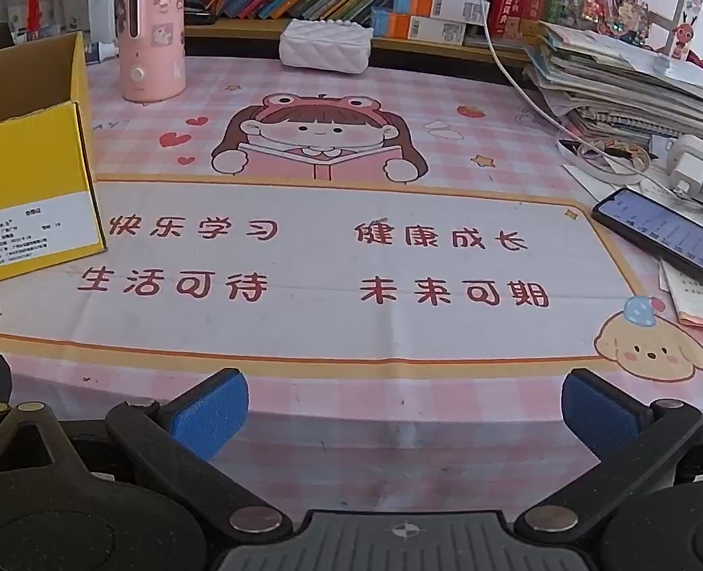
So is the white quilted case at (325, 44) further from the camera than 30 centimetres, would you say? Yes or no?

Yes

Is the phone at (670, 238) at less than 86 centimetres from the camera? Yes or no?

Yes

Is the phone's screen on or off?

On

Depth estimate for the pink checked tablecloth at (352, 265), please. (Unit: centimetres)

34.7 centimetres

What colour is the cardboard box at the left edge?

Yellow

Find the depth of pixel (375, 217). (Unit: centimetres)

39.4 centimetres

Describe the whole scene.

A desk is covered with a checked cloth printed with a cartoon girl reading, a cartoon dog and lines of Chinese text. Books, a quilted case, a bottle and a cardboard box sit towards the back and left, with a stack of papers, a phone and a white cable on the right. The two open jaws of a gripper are in the foreground.

